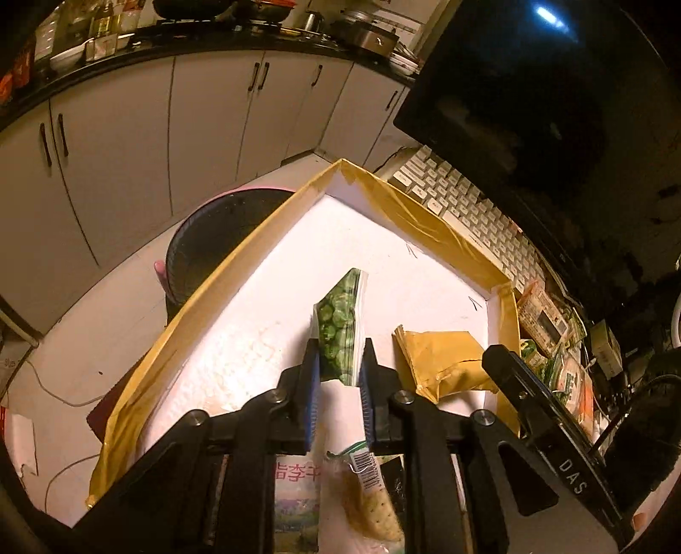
The distance between the lens and the surface at (x=336, y=414) is 137 mm.
Of the surface at (x=361, y=191) and the surface at (x=484, y=239), the lower depth value goes to the surface at (x=361, y=191).
The z-distance from the camera to the surface at (x=287, y=185) is 1310 mm.
The nearer to the camera, of the surface at (x=364, y=127) and the surface at (x=427, y=432), is the surface at (x=427, y=432).
Looking through the camera, the surface at (x=473, y=327) is about 228 mm away.
